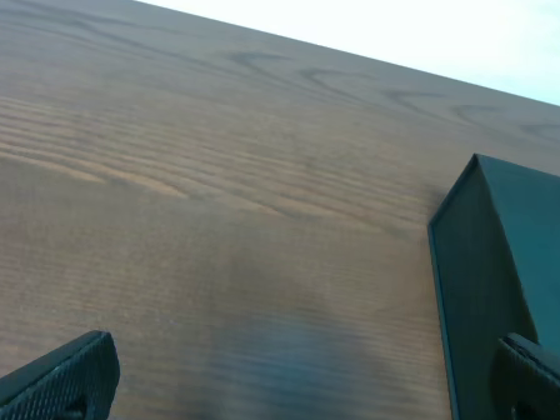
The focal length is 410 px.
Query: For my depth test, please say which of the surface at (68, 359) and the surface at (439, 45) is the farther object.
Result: the surface at (439, 45)
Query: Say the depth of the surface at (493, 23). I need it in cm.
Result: 55.0 cm
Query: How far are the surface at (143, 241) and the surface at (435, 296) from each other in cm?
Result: 21.4 cm
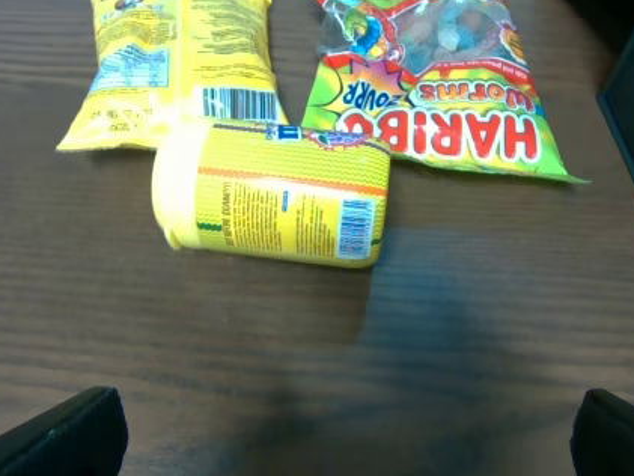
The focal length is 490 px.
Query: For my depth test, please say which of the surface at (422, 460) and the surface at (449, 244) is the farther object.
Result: the surface at (449, 244)
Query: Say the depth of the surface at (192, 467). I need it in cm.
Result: 18.2 cm
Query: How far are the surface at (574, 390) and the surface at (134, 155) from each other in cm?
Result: 24.2 cm
